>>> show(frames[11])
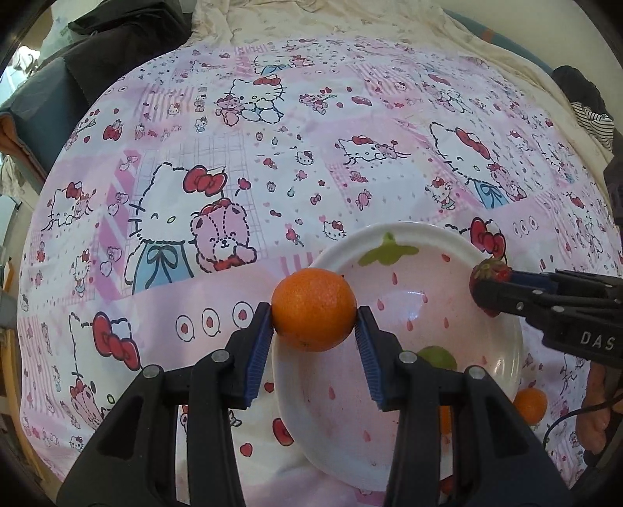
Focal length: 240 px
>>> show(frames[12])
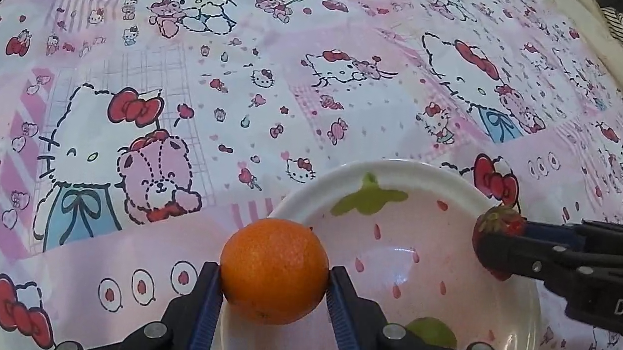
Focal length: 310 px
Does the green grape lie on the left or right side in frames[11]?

right

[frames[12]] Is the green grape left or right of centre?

right

